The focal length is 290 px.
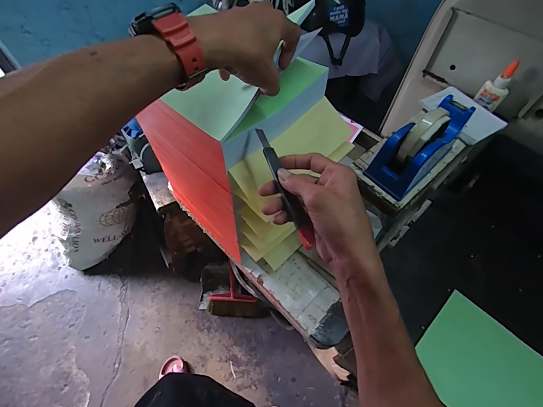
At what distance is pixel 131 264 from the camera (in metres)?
1.66

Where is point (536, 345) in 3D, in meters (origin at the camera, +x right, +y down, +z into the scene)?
(0.655, 0.350, 0.709)

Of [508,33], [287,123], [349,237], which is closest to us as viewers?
[349,237]

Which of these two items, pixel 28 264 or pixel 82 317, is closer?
pixel 82 317

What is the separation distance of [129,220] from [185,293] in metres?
0.49

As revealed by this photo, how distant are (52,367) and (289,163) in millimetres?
1676

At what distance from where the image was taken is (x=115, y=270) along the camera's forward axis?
1.64m

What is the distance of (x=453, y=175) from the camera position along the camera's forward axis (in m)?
0.71

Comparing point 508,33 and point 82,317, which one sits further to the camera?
point 82,317

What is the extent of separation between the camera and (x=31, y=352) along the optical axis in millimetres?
1380

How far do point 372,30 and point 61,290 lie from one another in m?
1.93

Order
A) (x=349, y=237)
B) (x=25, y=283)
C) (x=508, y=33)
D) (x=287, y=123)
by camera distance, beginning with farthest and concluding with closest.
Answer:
(x=25, y=283)
(x=508, y=33)
(x=287, y=123)
(x=349, y=237)

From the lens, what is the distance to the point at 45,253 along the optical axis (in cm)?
165.4

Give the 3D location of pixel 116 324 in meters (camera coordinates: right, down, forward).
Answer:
(-0.781, 0.610, 1.453)

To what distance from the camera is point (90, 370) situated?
53.03 inches

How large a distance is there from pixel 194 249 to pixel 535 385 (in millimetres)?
1225

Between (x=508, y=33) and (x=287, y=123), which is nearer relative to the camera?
(x=287, y=123)

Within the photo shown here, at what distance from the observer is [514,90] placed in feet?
1.74

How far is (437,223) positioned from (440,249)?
0.213ft

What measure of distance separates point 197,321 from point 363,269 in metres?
1.38

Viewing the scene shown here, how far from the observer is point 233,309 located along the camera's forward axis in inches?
57.38

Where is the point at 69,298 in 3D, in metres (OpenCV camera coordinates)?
(-1.076, 0.509, 1.536)

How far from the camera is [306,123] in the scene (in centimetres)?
45.2
